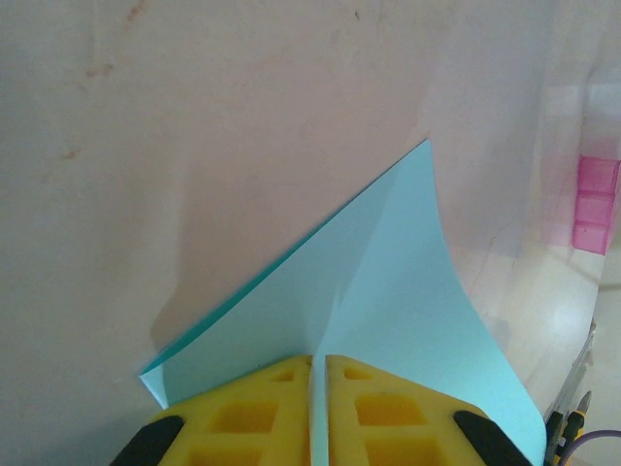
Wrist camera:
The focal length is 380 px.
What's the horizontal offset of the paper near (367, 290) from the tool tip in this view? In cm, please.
right: 1.4 centimeters
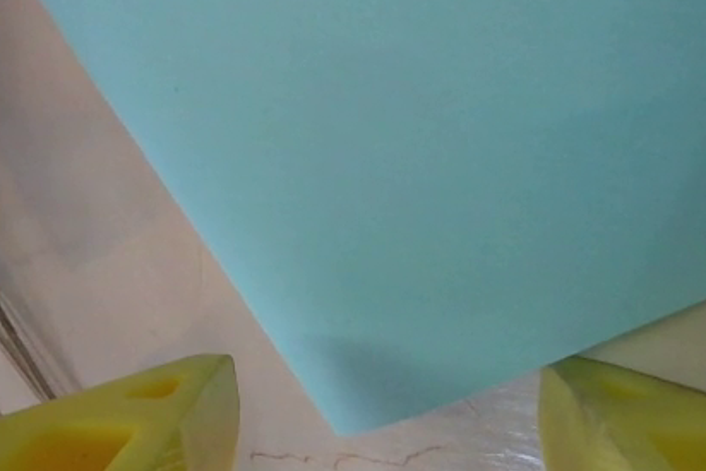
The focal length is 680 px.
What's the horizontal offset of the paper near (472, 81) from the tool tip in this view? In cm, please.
right: 0.9 centimeters
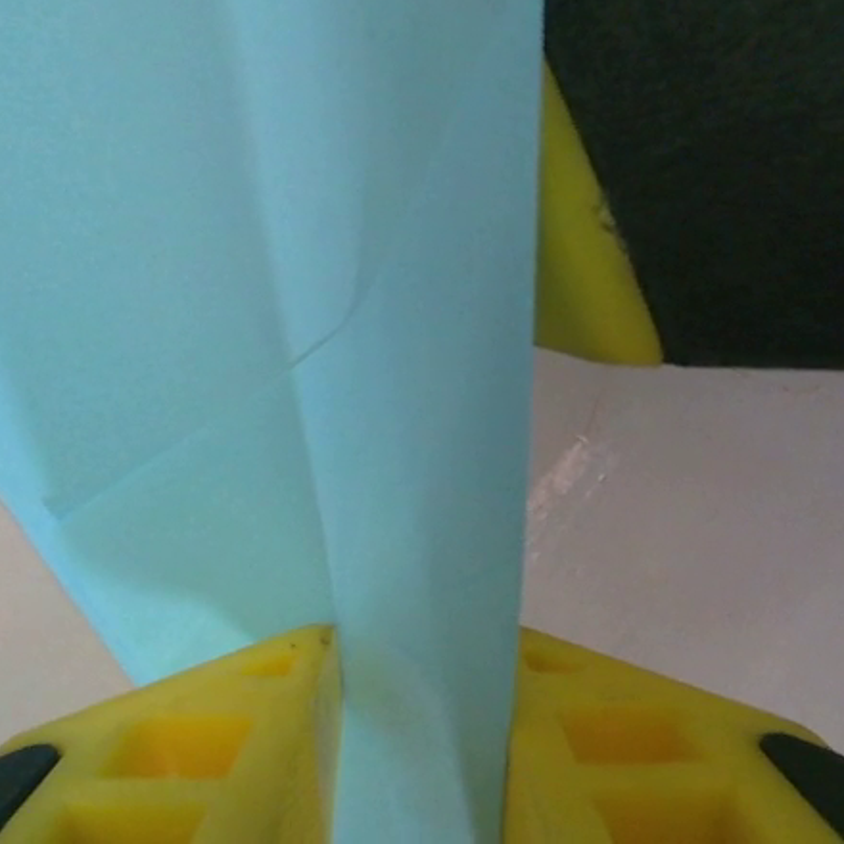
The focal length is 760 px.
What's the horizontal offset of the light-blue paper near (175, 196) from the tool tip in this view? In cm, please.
left: 2.8 centimeters
